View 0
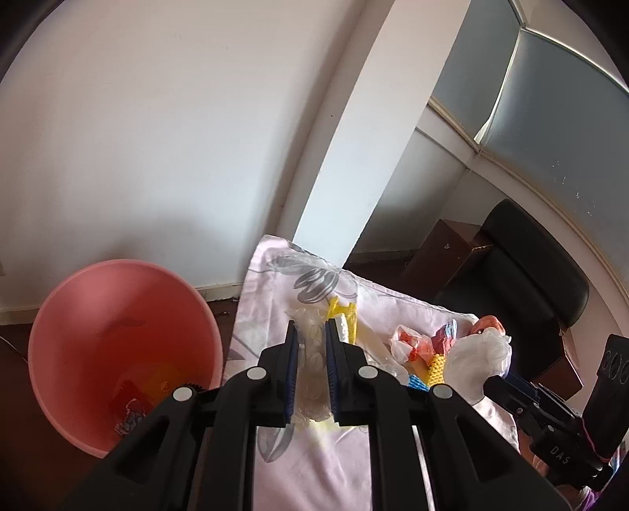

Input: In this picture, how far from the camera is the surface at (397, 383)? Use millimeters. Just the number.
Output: 72
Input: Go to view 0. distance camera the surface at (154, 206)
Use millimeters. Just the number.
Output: 514
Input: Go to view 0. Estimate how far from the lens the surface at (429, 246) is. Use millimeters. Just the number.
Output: 861
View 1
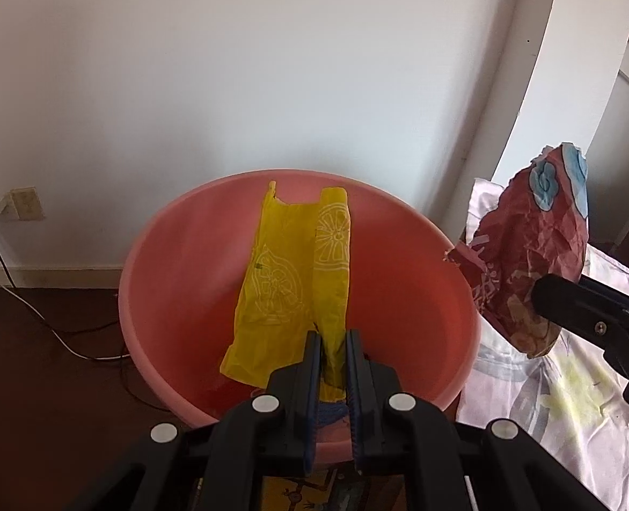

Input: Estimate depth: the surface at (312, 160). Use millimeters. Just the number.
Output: 645
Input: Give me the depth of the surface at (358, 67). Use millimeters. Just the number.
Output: 520
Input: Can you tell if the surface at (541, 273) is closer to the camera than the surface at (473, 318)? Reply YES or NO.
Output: YES
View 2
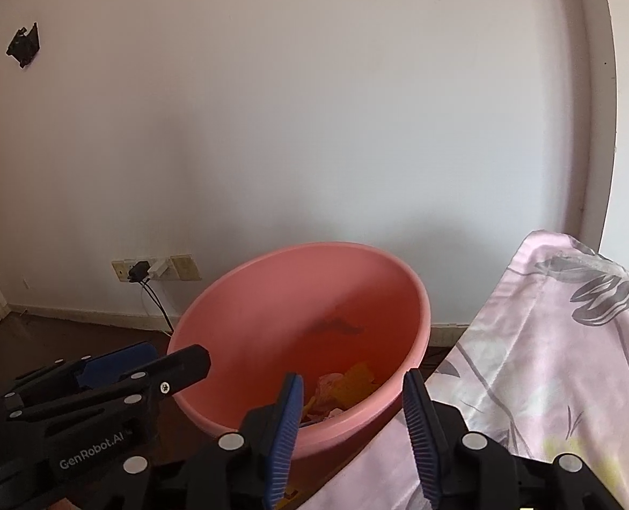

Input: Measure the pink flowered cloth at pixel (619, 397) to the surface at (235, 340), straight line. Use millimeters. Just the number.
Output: 365
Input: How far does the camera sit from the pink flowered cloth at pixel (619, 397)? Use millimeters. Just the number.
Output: 142
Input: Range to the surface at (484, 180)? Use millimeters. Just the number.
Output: 569
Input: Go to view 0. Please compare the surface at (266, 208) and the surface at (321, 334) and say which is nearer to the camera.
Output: surface at (321, 334)
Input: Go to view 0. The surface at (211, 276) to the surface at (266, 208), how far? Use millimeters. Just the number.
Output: 306
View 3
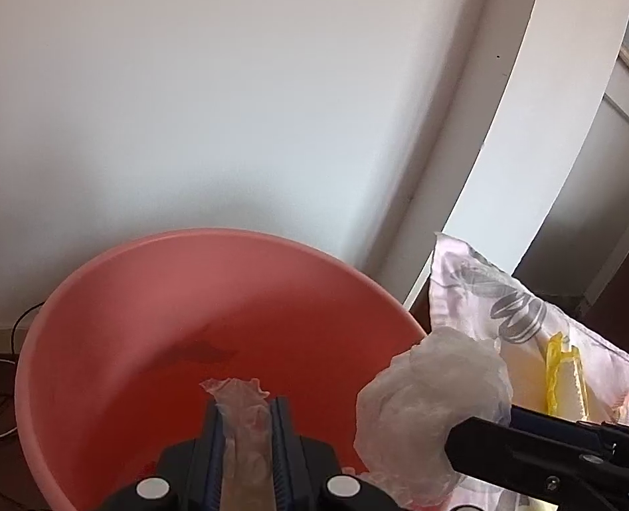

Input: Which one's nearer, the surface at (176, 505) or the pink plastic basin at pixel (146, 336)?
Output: surface at (176, 505)
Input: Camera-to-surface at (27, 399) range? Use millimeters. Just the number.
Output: 127
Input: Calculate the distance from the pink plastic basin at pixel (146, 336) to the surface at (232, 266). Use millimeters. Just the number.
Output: 79
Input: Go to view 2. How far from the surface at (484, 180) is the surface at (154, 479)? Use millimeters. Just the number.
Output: 659
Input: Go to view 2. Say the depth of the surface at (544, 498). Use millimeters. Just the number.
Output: 48
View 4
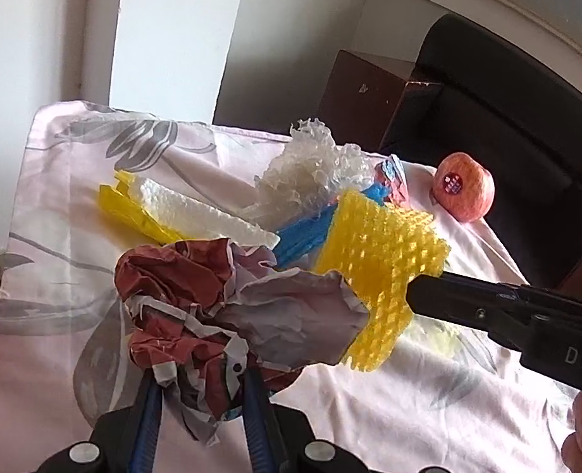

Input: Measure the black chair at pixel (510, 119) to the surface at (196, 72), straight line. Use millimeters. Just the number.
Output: 981
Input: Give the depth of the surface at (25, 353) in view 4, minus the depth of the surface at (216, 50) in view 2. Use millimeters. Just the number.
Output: -430
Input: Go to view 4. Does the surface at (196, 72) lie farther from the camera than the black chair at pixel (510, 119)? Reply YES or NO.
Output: NO
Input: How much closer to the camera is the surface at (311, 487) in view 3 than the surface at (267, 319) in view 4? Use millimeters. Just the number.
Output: 51
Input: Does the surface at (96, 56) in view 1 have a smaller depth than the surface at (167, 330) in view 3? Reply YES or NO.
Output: NO
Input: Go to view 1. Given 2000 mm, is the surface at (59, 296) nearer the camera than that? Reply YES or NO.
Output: YES
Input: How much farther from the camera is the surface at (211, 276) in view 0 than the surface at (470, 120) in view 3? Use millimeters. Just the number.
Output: 169
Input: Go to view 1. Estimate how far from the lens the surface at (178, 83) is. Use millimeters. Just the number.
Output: 491
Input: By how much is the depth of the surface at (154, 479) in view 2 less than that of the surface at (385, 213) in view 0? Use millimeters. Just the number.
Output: 1191
